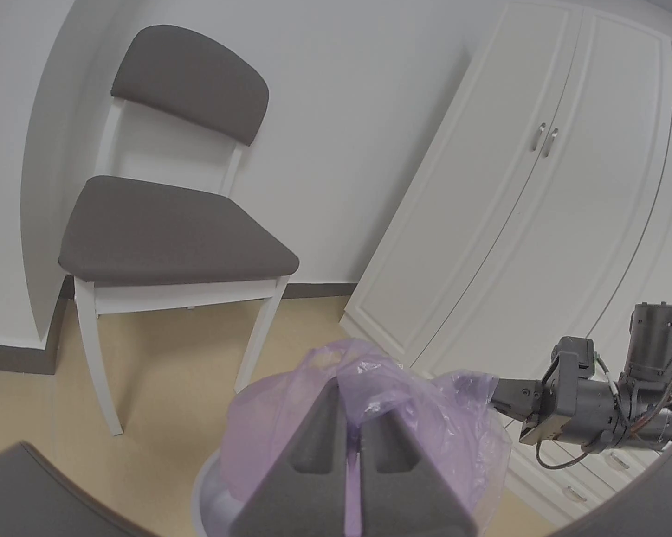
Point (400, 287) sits 91 centimeters from the camera.
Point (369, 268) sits 102 centimeters from the camera.
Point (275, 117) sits 65 centimeters from the camera.
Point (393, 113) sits 89 centimeters from the camera.
